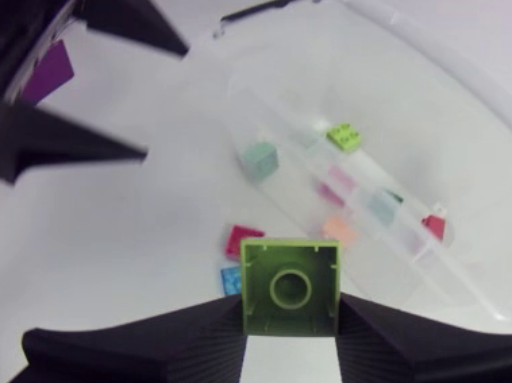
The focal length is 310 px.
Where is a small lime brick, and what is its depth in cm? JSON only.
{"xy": [345, 134], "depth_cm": 35.4}
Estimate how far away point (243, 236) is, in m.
0.293
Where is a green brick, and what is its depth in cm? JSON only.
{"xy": [292, 285], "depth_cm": 10.2}
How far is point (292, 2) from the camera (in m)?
0.218
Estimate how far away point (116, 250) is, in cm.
29.7
